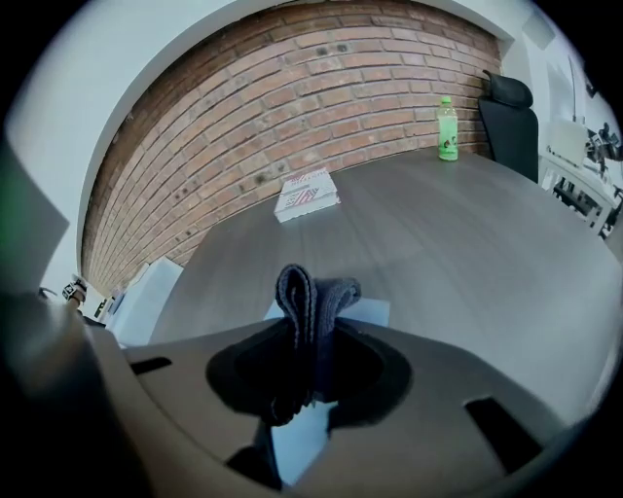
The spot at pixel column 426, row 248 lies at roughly 0.18 m from the camera.
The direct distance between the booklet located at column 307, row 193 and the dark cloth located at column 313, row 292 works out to 0.34 m.
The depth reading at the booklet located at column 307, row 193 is 0.38 m.
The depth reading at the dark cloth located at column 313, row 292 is 0.10 m.
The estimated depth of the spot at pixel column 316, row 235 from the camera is 0.29 m.
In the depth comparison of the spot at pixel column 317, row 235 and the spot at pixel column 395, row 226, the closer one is the spot at pixel column 395, row 226.
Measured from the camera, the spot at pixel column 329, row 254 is 0.25 m away.
